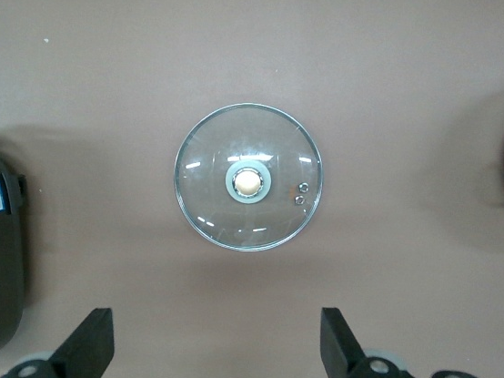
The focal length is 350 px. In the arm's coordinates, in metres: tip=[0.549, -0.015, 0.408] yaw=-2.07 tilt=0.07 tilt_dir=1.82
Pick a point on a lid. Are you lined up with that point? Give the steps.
Lid: pixel (248, 165)
Spot straight below the gripper: (246, 191)
Offset right in the image ~ 0.002 m
Offset up in the image ~ 0.035 m
Image right, in the arm's axes = (cos(yaw), sin(yaw)) = (cos(-2.07), sin(-2.07)) = (-0.479, -0.878)
Image up, in the arm's axes = (-sin(yaw), cos(yaw)) = (0.878, -0.479)
Move = offset right * image right + offset up * image up = 0.002 * (-0.479, -0.878) + 0.035 * (0.878, -0.479) = (0.030, -0.019) m
Goal = tip + move = (0.549, -0.015) + (0.030, -0.019) = (0.579, -0.034) m
Distance to move = sqrt(0.030**2 + (-0.019)**2) = 0.036 m
Lined up (within 0.02 m)? 0.036 >= 0.02, so no
